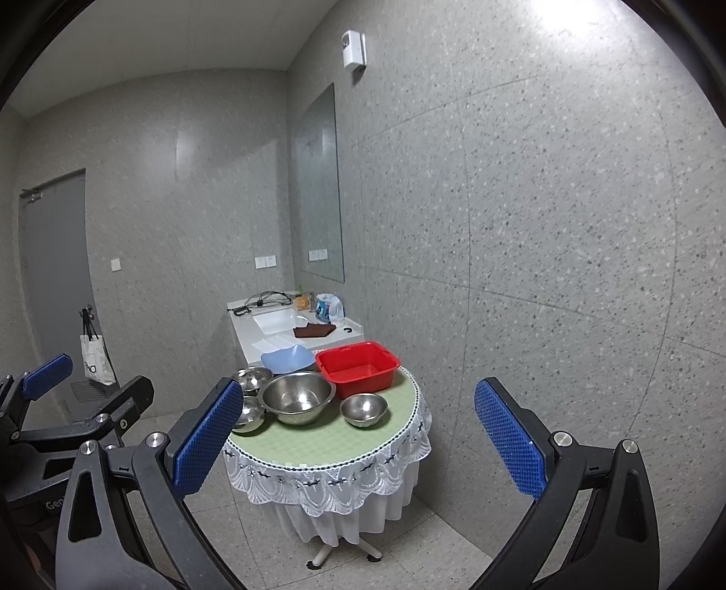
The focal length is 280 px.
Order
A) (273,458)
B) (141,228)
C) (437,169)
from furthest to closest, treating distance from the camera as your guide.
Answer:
(141,228) → (437,169) → (273,458)

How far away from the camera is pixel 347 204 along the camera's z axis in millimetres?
1352

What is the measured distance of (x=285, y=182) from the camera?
2.135 metres

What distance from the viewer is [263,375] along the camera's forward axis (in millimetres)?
804

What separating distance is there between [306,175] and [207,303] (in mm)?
1243

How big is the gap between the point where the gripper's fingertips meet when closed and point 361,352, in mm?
826

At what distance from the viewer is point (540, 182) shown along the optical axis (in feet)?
1.729

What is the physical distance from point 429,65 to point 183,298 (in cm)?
216.6

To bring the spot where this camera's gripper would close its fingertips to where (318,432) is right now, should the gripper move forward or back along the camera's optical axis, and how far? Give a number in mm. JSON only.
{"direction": "forward", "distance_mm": 497}

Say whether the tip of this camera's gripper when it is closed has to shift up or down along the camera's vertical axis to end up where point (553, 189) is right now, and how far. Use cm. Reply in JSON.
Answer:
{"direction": "up", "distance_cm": 29.9}

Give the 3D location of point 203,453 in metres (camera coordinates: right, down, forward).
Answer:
(-0.055, 0.055, 0.078)

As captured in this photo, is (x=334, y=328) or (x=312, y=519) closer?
(x=312, y=519)

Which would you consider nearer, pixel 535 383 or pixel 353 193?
pixel 535 383

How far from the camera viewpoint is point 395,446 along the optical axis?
1.913 ft

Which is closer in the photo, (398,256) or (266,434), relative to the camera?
(266,434)

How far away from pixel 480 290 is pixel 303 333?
0.963 m

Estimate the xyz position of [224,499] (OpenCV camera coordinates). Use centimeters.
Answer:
(-76.7, 115.7, 119.2)

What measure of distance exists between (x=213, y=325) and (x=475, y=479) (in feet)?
6.861

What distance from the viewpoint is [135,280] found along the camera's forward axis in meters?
1.665

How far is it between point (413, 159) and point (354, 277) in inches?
27.14

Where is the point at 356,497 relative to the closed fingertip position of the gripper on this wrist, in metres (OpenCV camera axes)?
(-0.001, 0.419, 0.404)

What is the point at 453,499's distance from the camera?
98.8 centimetres

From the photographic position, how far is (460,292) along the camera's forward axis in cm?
84.3

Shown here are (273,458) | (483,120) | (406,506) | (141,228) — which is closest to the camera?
(273,458)

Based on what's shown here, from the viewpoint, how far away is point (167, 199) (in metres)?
1.682

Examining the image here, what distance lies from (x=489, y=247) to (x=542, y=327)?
0.267 metres

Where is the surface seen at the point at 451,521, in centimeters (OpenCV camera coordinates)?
(47.0, 109.7, 101.4)
